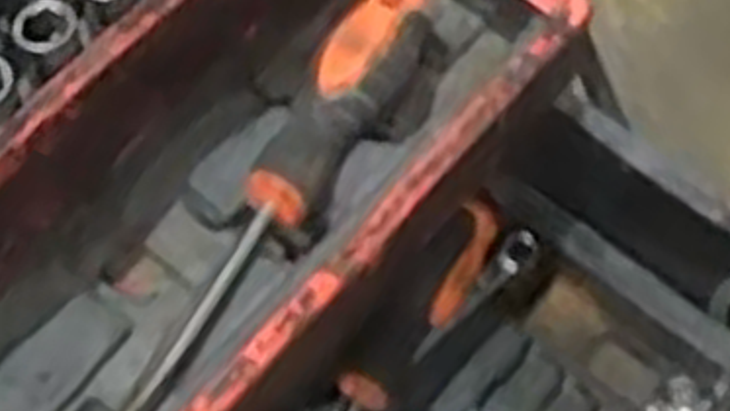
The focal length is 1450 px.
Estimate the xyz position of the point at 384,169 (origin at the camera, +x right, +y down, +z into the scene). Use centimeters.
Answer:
(0.7, -1.2, 50.4)

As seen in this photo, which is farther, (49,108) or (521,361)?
(521,361)

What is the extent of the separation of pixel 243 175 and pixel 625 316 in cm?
20.5

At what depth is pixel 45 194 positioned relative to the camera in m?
0.451

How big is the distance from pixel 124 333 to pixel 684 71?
1.109ft

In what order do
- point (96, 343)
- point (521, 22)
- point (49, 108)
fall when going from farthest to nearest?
point (521, 22)
point (96, 343)
point (49, 108)

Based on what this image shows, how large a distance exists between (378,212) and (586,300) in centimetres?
17.9

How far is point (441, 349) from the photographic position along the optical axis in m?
0.581

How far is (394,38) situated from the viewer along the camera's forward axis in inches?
20.26

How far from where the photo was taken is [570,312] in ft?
2.047

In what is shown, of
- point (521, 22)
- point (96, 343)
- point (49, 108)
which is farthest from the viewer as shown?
point (521, 22)

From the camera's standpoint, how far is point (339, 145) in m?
0.490

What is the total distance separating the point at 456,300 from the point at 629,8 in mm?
214

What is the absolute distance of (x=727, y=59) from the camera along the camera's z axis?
712mm

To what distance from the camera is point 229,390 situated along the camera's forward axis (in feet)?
1.448

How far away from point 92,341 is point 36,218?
1.97 inches

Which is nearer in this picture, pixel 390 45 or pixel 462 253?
pixel 390 45

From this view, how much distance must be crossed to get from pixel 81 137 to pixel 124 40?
33 mm

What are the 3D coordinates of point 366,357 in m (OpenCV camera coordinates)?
(0.001, 0.058, 0.551)

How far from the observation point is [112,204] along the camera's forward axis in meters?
0.501

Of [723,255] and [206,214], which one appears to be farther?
[723,255]

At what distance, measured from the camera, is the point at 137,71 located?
1.487 feet

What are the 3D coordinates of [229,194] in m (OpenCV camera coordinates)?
(-0.047, -0.004, 0.499)
